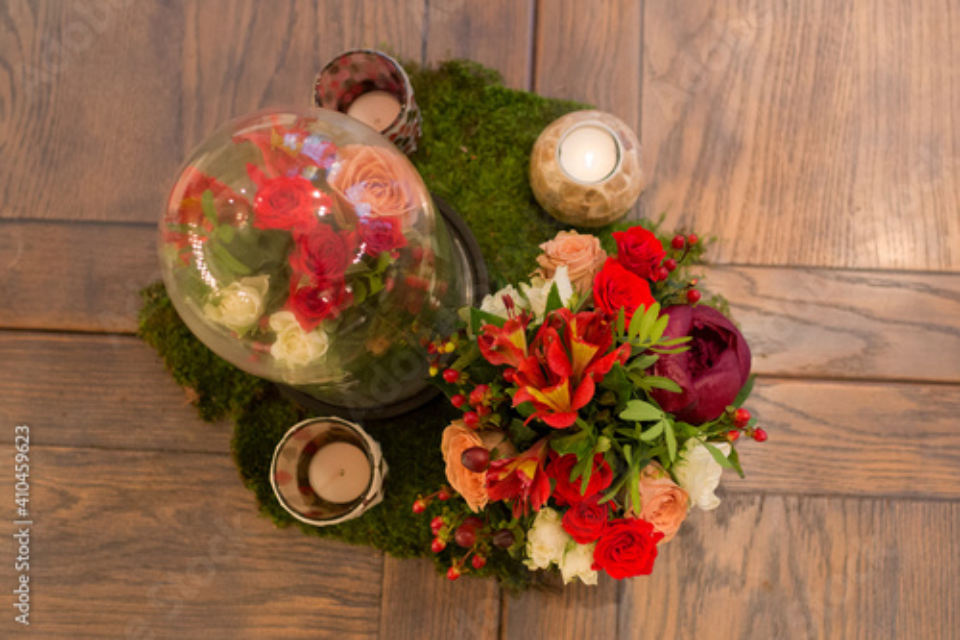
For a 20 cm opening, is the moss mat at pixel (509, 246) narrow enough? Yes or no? no
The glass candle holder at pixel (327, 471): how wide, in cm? approximately 8.2 cm
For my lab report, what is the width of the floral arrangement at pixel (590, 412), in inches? approximately 9.1 in
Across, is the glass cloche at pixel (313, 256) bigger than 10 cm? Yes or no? yes
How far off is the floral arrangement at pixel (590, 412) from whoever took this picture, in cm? approximately 44.5 cm
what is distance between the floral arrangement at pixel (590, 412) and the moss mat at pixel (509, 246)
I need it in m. approximately 0.223 m
